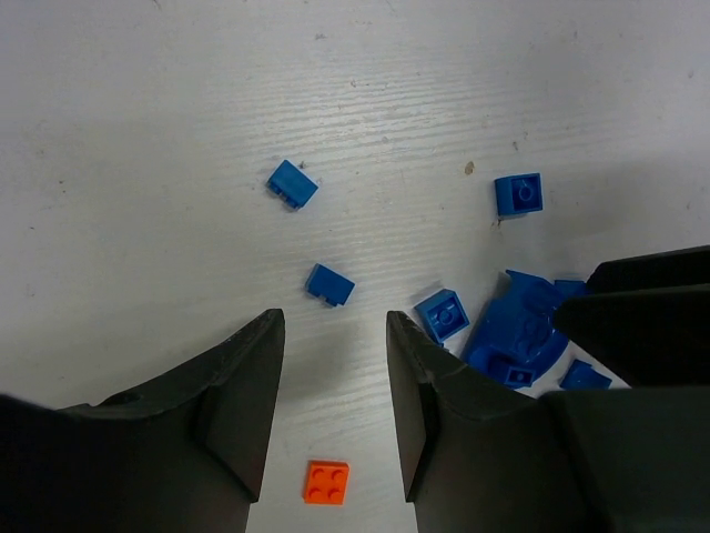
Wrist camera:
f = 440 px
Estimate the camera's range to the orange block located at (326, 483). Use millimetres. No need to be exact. 175 millimeters
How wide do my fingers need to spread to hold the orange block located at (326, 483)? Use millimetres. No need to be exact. 16 millimeters
